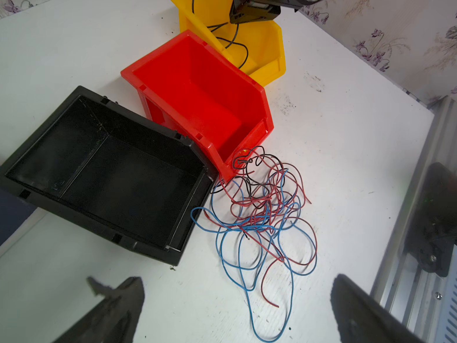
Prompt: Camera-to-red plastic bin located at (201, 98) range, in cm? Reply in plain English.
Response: Seen from the camera, the red plastic bin located at (201, 98) lies at a depth of 33.8 cm.

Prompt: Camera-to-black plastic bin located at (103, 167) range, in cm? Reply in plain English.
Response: Seen from the camera, the black plastic bin located at (103, 167) lies at a depth of 26.7 cm.

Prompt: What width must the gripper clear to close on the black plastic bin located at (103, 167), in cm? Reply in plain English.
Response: The black plastic bin located at (103, 167) is roughly 11.9 cm across.

